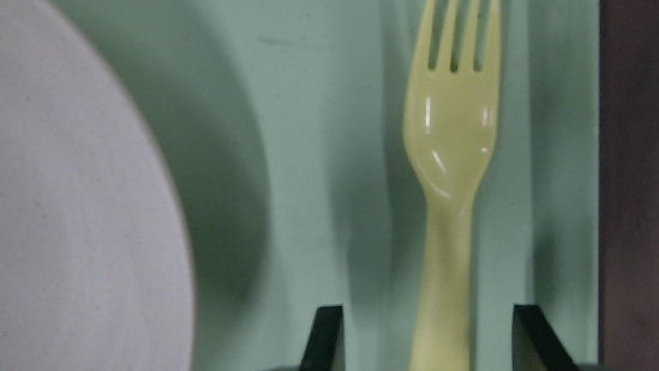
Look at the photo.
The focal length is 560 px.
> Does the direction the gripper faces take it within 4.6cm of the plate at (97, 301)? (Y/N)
N
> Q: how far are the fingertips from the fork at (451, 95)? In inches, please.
2.8in
